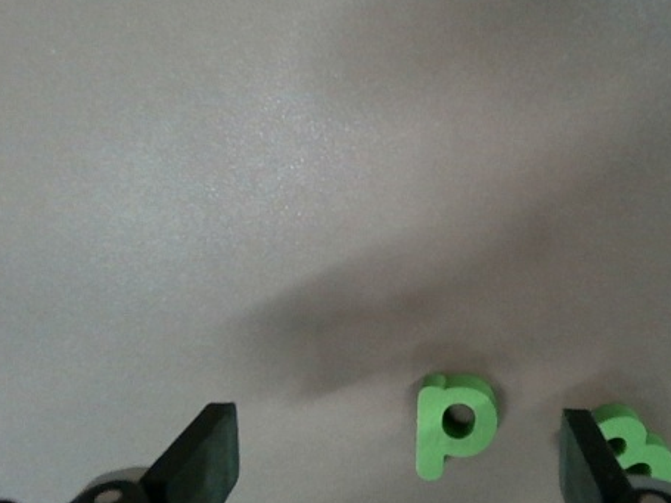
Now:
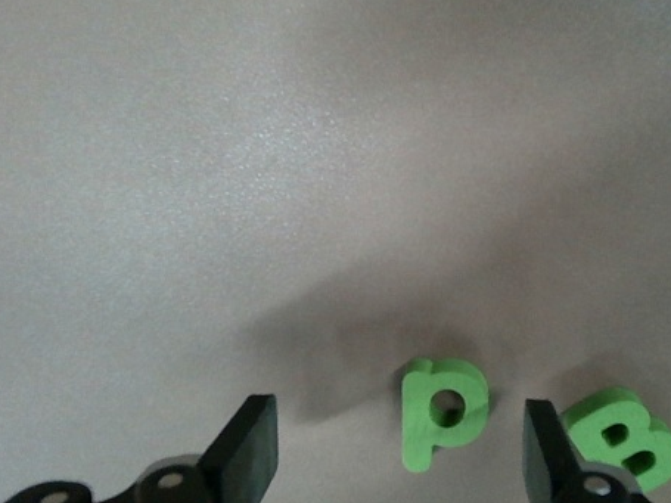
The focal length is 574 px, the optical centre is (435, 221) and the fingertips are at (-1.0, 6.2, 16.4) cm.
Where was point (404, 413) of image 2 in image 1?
[418, 424]
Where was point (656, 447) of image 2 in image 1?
[652, 460]
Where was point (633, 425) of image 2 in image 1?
[630, 439]
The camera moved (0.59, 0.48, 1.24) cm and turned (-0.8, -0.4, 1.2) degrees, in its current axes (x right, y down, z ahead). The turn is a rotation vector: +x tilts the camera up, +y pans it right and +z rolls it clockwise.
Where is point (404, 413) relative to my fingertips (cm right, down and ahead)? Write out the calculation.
Match in image 1: (418, 424)
Lens distortion: small
With the camera's turn undone = (418, 424) rotated by (0.8, 0.4, -1.2) degrees = (426, 415)
Parallax in x = 426 - 404 = 22 px
Pixels from centre = 426 - 435 = -9 px
Depth = (focal length * move right - pixels from centre * move ahead) / parallax = (574 * 0.59 - (-9) * 1.24) / 22 = (338.66 - (-11.16)) / 22 = 349.82 / 22 = 15.9 cm
Right of the camera = (x - centre x) * depth / focal length = (404 - 435) * 15.9 / 574 = -0.9 cm
Down from the camera = (y - centre y) * depth / focal length = (413 - 221) * 15.9 / 574 = 5.3 cm
Offset = (right, down, depth) - fingertips = (-0.9, 5.3, 15.9) - (-1.0, 6.2, 16.4) = (0.1, -0.9, -0.5) cm
Between the fingers? yes
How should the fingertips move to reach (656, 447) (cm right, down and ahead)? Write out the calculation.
Match in image 1: (652, 460)
Lens distortion: small
With the camera's turn undone = (652, 460) rotated by (0.8, 0.4, -1.2) degrees = (660, 447)
Parallax in x = 660 - 656 = 4 px, too small to triangulate
Depth by eye: about 16.0 cm
Right of the camera = (x - centre x) * depth / focal length = (656 - 435) * 16.0 / 574 = 6.2 cm
Down from the camera = (y - centre y) * depth / focal length = (447 - 221) * 16.0 / 574 = 6.3 cm
Offset = (right, down, depth) - fingertips = (6.2, 6.3, 16.0) - (-1.0, 6.2, 16.4) = (7.2, 0.1, -0.4) cm
Between the fingers? no
